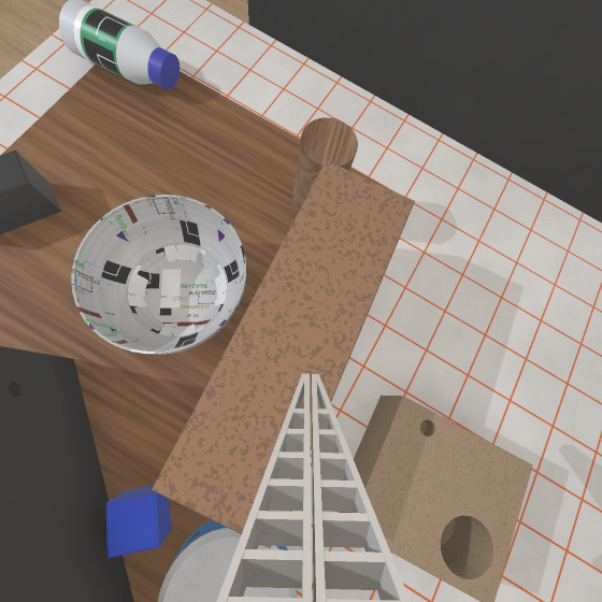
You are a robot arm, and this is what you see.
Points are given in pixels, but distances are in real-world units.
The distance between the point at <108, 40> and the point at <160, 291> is 22.7 cm.
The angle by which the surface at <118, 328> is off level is 67 deg.
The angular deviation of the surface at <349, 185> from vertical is 90 deg.
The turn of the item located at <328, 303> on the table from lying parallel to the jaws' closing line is 66 deg.
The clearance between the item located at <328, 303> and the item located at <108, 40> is 19.2 cm.
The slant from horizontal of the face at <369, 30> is 90 deg.
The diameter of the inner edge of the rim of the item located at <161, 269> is 11.0 cm.
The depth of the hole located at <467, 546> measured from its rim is 4.7 cm.
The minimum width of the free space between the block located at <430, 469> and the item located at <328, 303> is 5.1 cm.
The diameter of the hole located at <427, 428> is 1.1 cm.
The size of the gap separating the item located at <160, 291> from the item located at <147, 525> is 9.0 cm.
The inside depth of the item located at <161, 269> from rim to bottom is 5.6 cm.
